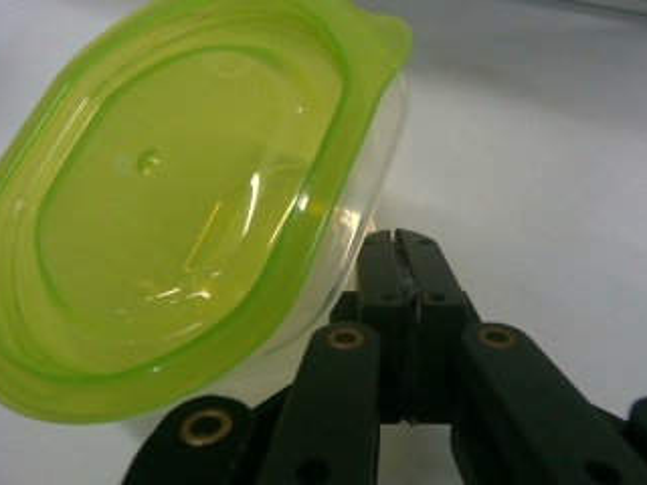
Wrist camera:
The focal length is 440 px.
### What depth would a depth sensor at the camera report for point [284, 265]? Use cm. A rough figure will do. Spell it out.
thirteen centimetres

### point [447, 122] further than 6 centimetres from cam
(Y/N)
Y

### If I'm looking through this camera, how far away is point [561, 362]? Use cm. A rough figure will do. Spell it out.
eleven centimetres

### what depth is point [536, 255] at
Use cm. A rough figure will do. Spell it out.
twelve centimetres

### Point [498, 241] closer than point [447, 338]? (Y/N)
N

